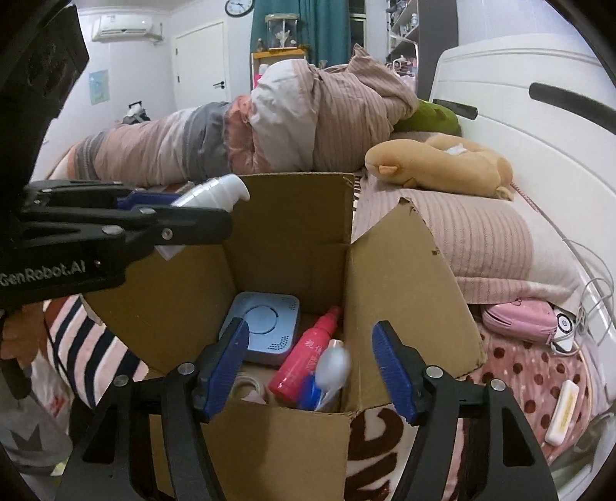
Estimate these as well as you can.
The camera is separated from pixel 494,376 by 19.2 cm.
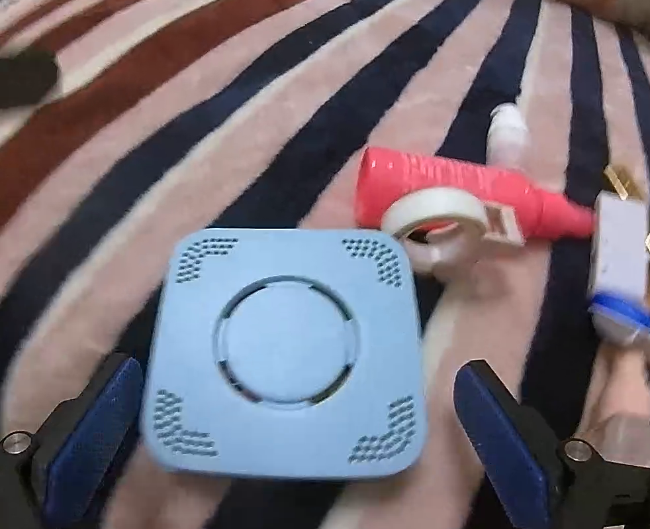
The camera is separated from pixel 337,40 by 26.1 cm.
